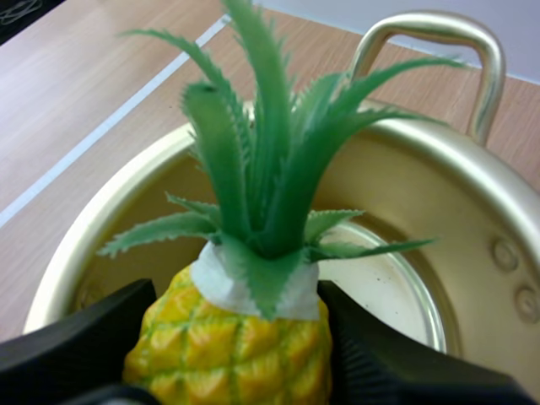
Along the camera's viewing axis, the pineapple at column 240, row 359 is 7 cm out.
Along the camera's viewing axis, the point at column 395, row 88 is 22 cm out.
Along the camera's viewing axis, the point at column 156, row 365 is 8 cm out.
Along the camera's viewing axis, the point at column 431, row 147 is 11 cm out.
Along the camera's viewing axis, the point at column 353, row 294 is 15 cm out.
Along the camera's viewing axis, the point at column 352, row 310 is 9 cm out.
